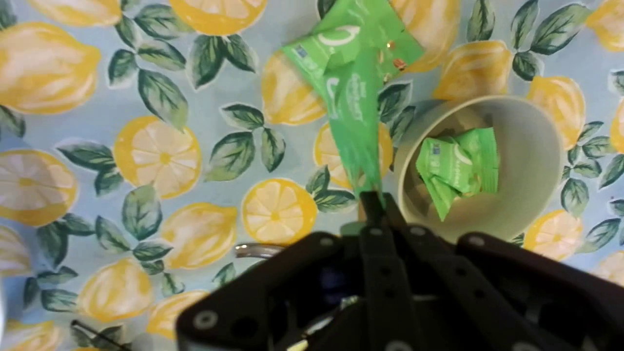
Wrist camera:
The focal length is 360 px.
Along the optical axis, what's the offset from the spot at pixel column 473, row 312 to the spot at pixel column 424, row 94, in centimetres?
24.8 cm
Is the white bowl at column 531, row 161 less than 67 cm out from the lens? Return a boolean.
True
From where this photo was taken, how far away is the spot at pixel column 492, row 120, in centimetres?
33.4 cm
